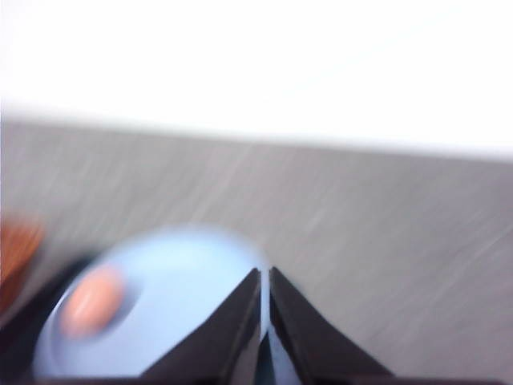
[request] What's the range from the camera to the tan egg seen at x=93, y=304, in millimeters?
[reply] I'd say 317 mm.
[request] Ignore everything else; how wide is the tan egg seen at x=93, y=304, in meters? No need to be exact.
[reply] I'd estimate 0.04 m.
